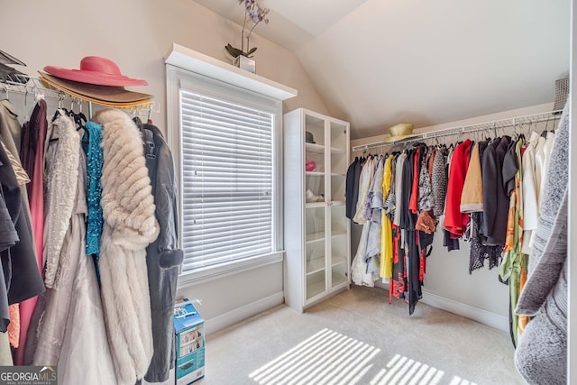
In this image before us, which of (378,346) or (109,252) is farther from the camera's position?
(378,346)

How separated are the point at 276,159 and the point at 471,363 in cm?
225

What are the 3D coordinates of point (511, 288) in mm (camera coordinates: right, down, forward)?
(1576, 681, 1636)

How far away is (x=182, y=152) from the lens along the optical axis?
72.0 inches

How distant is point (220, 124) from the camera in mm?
2029

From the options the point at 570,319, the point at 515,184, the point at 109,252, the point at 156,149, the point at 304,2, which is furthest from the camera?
the point at 304,2

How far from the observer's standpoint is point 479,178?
5.61ft

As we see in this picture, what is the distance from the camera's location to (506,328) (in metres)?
1.99

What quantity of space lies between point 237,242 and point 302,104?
1.72 metres

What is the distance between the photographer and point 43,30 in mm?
1334

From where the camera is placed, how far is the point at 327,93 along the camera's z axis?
2.83 metres

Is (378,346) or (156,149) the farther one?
(378,346)

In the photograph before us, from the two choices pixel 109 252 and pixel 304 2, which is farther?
pixel 304 2

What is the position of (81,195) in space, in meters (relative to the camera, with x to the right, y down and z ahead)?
(-0.91, 0.01, 1.02)

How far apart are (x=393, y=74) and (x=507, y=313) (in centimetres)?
238

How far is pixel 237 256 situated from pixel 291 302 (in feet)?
2.61

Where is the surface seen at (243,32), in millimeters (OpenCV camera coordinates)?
(-419, -1498, 2174)

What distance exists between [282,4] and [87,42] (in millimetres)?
1443

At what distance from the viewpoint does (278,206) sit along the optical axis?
2443mm

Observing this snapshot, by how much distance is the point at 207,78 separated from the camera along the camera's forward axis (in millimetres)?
1923

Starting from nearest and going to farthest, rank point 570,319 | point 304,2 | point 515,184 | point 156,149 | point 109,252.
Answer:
1. point 570,319
2. point 109,252
3. point 156,149
4. point 515,184
5. point 304,2

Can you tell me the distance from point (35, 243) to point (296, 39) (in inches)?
99.8

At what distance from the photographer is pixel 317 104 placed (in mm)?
2891
